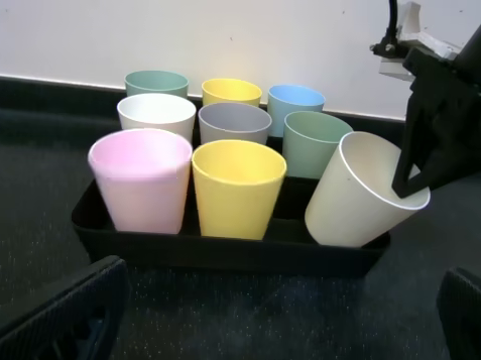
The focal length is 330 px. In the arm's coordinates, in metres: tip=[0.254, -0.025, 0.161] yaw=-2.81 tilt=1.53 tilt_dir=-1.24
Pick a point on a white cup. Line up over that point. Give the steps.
White cup: pixel (357, 208)
Where the gripper would land: below the image
Error right in the image ~ 0.064 m
Error up in the image ~ 0.133 m
Image right, in the arm's axes = (cos(yaw), sin(yaw)) = (cos(-2.81), sin(-2.81)) = (-0.946, -0.326)
Image up, in the arm's axes = (-sin(yaw), cos(yaw)) = (0.326, -0.946)
Move = error right * image right + error up * image up = 0.064 * (-0.946, -0.326) + 0.133 * (0.326, -0.946) = (-0.017, -0.147) m
Target = tip + move = (0.254, -0.025) + (-0.017, -0.147) = (0.237, -0.172) m
Length of the move = sqrt((-0.017)**2 + (-0.147)**2) = 0.148 m
Lined up before the move (within 0.02 m)? 0.148 >= 0.02, so no
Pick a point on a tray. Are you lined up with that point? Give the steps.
Tray: pixel (287, 253)
Where the gripper would land: below the image
Error right in the image ~ 0.024 m
Error up in the image ~ 0.140 m
Image right, in the arm's axes = (cos(yaw), sin(yaw)) = (cos(-2.81), sin(-2.81)) = (-0.946, -0.326)
Image up, in the arm's axes = (-sin(yaw), cos(yaw)) = (0.326, -0.946)
Move = error right * image right + error up * image up = 0.024 * (-0.946, -0.326) + 0.140 * (0.326, -0.946) = (0.023, -0.140) m
Target = tip + move = (0.254, -0.025) + (0.023, -0.140) = (0.277, -0.165) m
Length of the move = sqrt(0.023**2 + (-0.140)**2) = 0.142 m
Lined up (within 0.02 m)? 0.142 >= 0.02, so no
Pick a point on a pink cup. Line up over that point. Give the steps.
Pink cup: pixel (137, 157)
Where the gripper would land: below the image
Error right in the image ~ -0.115 m
Error up in the image ~ 0.179 m
Image right, in the arm's axes = (cos(yaw), sin(yaw)) = (cos(-2.81), sin(-2.81)) = (-0.946, -0.326)
Image up, in the arm's axes = (-sin(yaw), cos(yaw)) = (0.326, -0.946)
Move = error right * image right + error up * image up = -0.115 * (-0.946, -0.326) + 0.179 * (0.326, -0.946) = (0.167, -0.132) m
Target = tip + move = (0.254, -0.025) + (0.167, -0.132) = (0.421, -0.157) m
Length of the move = sqrt(0.167**2 + (-0.132)**2) = 0.213 m
Lined up before the move (within 0.02 m)? 0.213 >= 0.02, so no
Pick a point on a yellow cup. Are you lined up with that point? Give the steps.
Yellow cup: pixel (238, 166)
Where the gripper would land: below the image
Error right in the image ~ -0.030 m
Error up in the image ~ 0.193 m
Image right, in the arm's axes = (cos(yaw), sin(yaw)) = (cos(-2.81), sin(-2.81)) = (-0.946, -0.326)
Image up, in the arm's axes = (-sin(yaw), cos(yaw)) = (0.326, -0.946)
Move = error right * image right + error up * image up = -0.030 * (-0.946, -0.326) + 0.193 * (0.326, -0.946) = (0.091, -0.173) m
Target = tip + move = (0.254, -0.025) + (0.091, -0.173) = (0.345, -0.198) m
Length of the move = sqrt(0.091**2 + (-0.173)**2) = 0.195 m
Lined up (within 0.02 m)? 0.195 >= 0.02, so no
